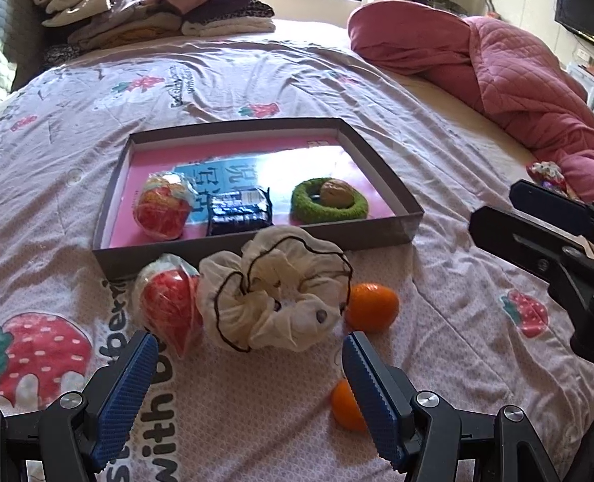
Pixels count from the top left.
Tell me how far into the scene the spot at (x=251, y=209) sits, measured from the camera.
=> Around 10.7 inches.
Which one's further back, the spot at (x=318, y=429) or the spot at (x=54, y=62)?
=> The spot at (x=54, y=62) is further away.
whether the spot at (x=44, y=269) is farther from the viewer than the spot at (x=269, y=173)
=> No
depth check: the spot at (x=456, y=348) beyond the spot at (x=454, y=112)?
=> No
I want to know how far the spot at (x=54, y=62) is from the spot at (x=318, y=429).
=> They're about 56.7 inches apart.
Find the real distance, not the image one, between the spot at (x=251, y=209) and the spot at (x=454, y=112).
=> They're about 25.4 inches apart.
